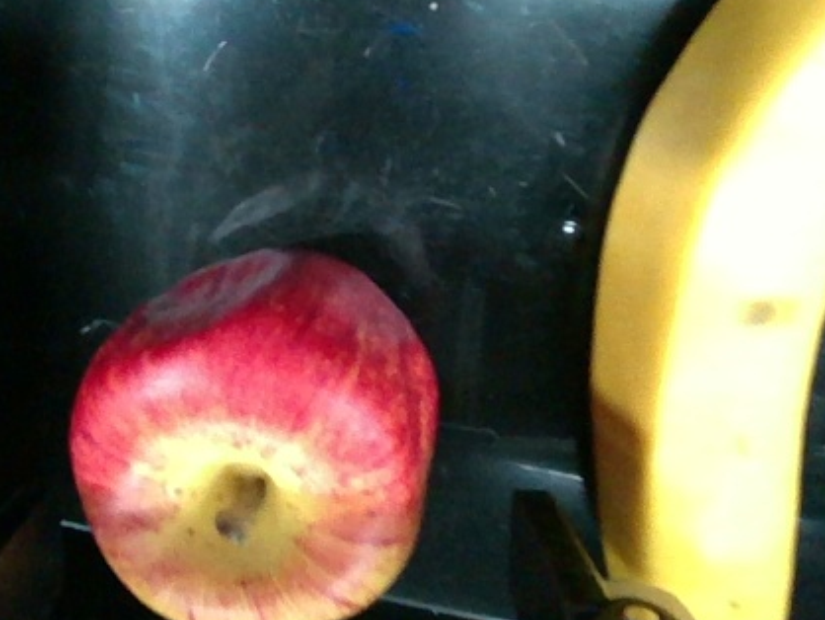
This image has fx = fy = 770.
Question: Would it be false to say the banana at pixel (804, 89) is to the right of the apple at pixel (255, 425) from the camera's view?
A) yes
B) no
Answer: B) no

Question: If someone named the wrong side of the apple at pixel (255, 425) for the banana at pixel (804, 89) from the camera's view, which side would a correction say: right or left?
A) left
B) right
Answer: B) right

